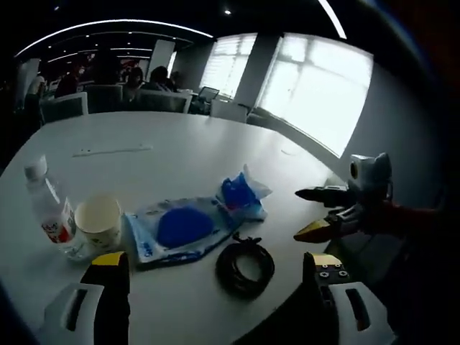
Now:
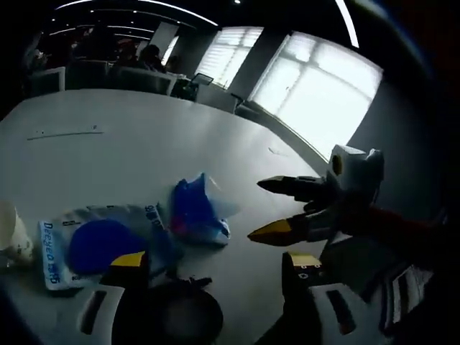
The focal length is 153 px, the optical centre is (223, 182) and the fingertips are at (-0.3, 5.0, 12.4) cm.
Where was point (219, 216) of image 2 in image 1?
[259, 198]
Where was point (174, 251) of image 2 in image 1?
[235, 222]
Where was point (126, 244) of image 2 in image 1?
[202, 222]
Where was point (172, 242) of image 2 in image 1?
[233, 217]
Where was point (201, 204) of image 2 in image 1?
[245, 193]
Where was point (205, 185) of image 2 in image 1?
[246, 180]
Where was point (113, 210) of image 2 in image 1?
[187, 201]
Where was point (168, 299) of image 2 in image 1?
[236, 253]
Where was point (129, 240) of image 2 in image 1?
[204, 220]
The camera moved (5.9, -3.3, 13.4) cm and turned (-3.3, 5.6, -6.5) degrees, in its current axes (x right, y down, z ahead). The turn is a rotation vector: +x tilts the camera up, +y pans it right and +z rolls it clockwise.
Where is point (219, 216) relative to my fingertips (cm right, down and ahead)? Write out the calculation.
Match in image 1: (259, 198)
Lens distortion: small
With the camera's turn undone = (259, 198) rotated by (3.3, -5.6, 6.5) degrees = (242, 192)
Parallax in y = 192 − 216 = -24 px
Pixels from centre = 192 − 182 = 10 px
Depth = (focal length × move down − pixels from centre × move ahead) ÷ parallax = (153 × (-3.3) − 10 × 13.4) ÷ (-24) = (-504.9 − 134) ÷ (-24) = -638.9 ÷ (-24) = 26.6 cm
Right of the camera ≈ -0.6 cm
Down from the camera ≈ 6.1 cm
Offset = (right, down, depth) − fingertips = (-0.6, 6.1, 26.6) − (-0.3, 5.0, 12.4) = (-0.3, 1.1, 14.2) cm
Between the fingers? no
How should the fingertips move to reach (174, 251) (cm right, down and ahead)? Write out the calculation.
Match in image 1: (235, 222)
Lens distortion: too large to triangulate
Depth ≈ 20.8 cm
Right of the camera ≈ -7.5 cm
Down from the camera ≈ 10.5 cm
Offset = (right, down, depth) − fingertips = (-7.5, 10.5, 20.8) − (-0.3, 5.0, 12.4) = (-7.2, 5.5, 8.4) cm
Between the fingers? no
